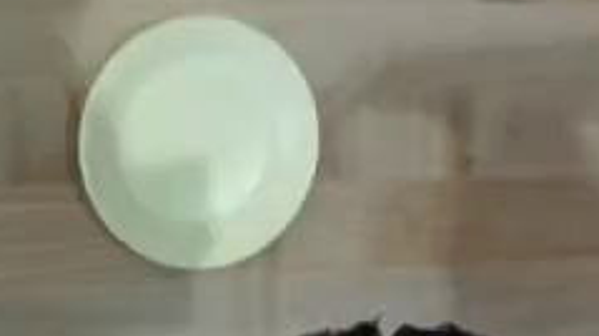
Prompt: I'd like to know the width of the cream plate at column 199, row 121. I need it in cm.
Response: 11.3cm

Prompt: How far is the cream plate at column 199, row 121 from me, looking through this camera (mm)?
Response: 417mm or so.

